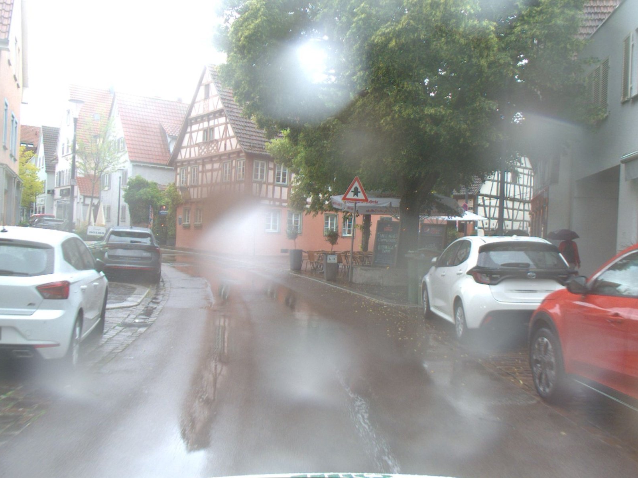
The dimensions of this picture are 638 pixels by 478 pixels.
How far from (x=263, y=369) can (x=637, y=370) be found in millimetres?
3847

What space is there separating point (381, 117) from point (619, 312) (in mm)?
10397

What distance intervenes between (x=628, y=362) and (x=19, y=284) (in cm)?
537

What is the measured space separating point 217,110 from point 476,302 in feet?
101

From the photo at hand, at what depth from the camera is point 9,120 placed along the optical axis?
22301 mm

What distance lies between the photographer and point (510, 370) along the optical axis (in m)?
8.66

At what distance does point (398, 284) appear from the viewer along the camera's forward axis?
18111 mm

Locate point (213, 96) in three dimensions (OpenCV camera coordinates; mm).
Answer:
(-6293, -8068, 38150)

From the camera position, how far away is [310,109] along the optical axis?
19373mm

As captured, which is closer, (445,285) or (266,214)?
(445,285)

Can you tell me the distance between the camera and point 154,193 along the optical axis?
45589 mm

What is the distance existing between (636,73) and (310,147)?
1251 cm

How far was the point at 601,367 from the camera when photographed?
5.15 m

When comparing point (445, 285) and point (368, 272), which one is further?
point (368, 272)

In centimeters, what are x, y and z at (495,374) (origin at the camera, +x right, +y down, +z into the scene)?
(235, 172, 863)

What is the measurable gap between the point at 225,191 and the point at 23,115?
12.6m

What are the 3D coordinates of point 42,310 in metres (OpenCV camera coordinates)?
(-2.69, 0.67, 6.23)

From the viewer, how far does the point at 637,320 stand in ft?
15.2

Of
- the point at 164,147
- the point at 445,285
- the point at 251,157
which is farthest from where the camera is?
the point at 164,147

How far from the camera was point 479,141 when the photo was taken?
12855 mm

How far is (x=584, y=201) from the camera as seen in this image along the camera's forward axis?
18894mm

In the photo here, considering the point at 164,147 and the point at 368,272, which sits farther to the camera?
the point at 164,147

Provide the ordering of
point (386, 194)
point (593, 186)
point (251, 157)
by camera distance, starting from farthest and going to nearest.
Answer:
1. point (251, 157)
2. point (386, 194)
3. point (593, 186)
